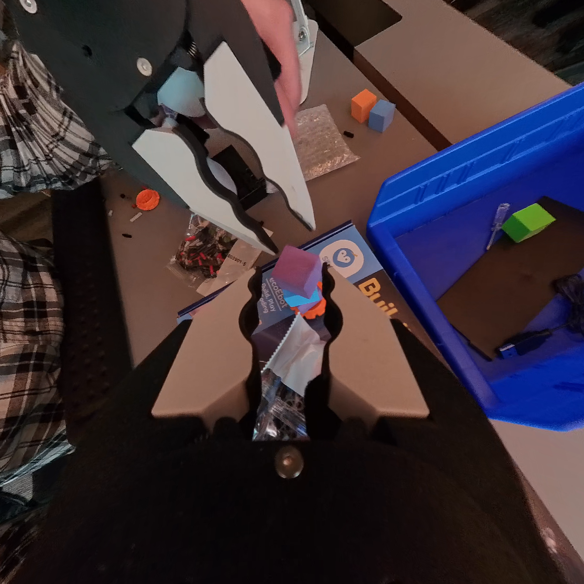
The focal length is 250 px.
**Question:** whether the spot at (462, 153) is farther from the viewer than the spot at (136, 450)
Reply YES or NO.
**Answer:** YES

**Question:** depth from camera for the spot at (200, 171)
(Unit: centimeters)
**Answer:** 13.8

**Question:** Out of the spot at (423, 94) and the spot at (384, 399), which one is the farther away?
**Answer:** spot at (423, 94)

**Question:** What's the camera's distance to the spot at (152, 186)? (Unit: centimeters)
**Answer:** 14.3

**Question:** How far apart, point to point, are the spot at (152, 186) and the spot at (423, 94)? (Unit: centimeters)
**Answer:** 42.3

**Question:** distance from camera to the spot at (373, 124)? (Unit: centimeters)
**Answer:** 35.7

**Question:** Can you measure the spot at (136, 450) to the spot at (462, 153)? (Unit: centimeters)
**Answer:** 29.7

